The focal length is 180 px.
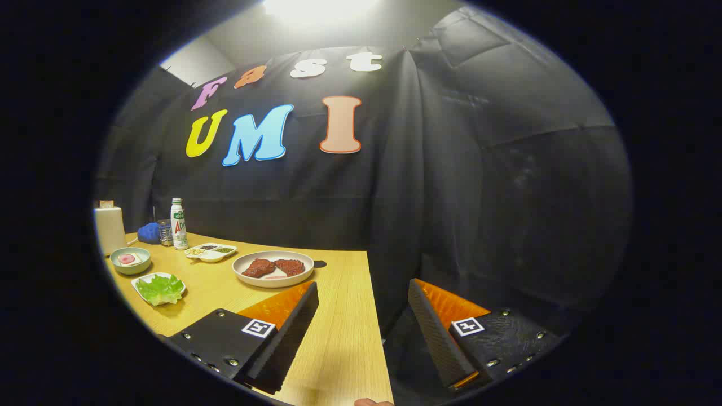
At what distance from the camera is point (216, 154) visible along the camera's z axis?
631mm

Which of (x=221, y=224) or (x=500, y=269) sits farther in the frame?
(x=221, y=224)

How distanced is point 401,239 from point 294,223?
0.384 m

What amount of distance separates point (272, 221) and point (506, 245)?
2.821 feet

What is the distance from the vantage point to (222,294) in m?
0.213

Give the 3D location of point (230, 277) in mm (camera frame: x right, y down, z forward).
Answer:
(-290, 162, 287)

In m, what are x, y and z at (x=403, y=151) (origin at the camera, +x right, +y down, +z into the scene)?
(0.128, -0.235, 0.612)

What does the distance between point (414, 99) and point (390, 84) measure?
14.0 cm

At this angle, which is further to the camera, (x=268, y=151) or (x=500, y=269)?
(x=268, y=151)

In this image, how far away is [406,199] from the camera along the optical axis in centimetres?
61.0

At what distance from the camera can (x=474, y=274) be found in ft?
1.724

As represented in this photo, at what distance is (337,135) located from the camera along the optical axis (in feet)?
2.051

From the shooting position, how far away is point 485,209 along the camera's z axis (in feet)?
1.817

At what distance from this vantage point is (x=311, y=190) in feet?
2.067

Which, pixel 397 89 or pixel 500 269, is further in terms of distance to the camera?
pixel 397 89

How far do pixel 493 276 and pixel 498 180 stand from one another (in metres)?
0.395

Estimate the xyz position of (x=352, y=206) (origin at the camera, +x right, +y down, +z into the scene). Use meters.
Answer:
(-0.050, -0.014, 0.636)

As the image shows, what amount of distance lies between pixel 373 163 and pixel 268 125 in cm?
49.8

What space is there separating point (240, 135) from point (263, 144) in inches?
6.69

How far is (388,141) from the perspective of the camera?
2.086ft

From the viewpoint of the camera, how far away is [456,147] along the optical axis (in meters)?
0.569
